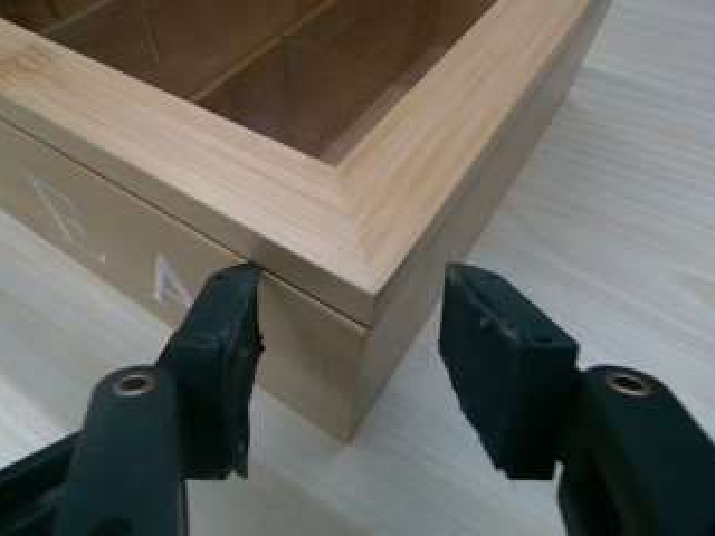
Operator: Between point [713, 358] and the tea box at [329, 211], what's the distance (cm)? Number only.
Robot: 16.9
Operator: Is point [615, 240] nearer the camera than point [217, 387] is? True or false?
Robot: False
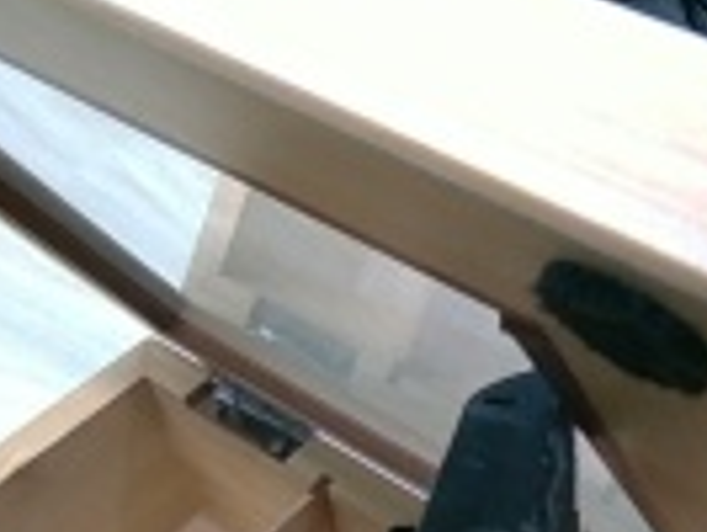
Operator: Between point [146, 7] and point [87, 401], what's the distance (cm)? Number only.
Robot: 27.2
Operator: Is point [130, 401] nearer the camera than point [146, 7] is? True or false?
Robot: False
